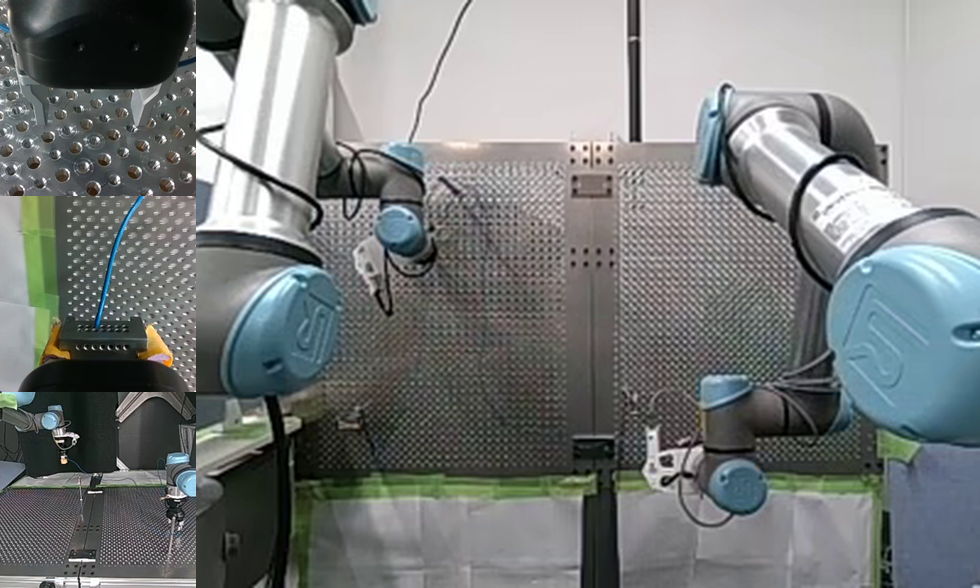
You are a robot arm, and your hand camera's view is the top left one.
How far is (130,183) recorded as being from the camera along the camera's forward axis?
153 mm

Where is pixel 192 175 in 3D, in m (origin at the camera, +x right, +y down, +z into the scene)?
(0.059, 0.049, 0.161)

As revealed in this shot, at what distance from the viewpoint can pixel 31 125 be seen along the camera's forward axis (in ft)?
0.56

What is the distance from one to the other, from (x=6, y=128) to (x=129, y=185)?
89 mm

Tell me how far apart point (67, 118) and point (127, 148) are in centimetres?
4.6

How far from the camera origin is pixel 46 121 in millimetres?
164

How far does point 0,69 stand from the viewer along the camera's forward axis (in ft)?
0.65

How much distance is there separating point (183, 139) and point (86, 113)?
2.70 inches

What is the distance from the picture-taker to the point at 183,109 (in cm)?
19.3

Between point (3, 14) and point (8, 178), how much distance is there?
16.8cm

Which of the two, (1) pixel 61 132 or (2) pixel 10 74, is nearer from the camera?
(1) pixel 61 132

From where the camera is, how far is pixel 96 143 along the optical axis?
0.17 m

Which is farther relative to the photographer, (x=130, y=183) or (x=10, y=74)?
(x=10, y=74)

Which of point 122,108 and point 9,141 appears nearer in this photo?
point 9,141

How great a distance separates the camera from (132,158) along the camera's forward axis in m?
0.16

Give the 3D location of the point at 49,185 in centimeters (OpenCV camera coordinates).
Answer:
(-2.9, 5.3, 14.6)

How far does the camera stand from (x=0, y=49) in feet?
0.70

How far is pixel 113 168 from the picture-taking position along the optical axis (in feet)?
0.52

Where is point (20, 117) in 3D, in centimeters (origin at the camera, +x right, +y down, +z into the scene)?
(-5.5, 1.4, 17.3)

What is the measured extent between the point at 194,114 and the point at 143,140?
46 millimetres

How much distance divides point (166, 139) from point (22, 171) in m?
0.10
